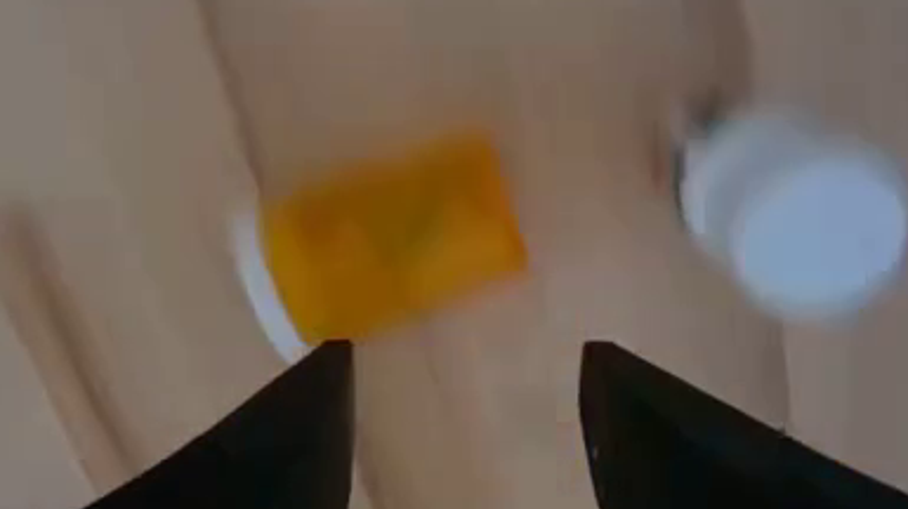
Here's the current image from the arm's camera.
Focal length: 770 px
In the camera image, which side of the white bottle at (800, 220), left or right, is the one farther from the gripper?
Answer:
right
To push the white bottle at (800, 220) away from the orange medicine bottle at (395, 239), should I put my hand on the left or right side of the white bottle at (800, 220), as seen from the camera?
Answer:
left
